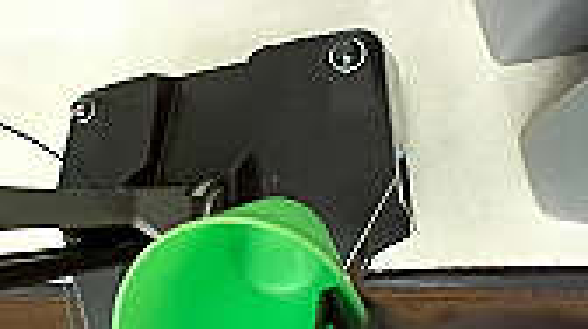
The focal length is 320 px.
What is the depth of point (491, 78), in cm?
68.3
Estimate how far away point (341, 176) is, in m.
0.44
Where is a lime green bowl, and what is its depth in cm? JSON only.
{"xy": [232, 274], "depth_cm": 17.8}
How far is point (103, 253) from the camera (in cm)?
32.7
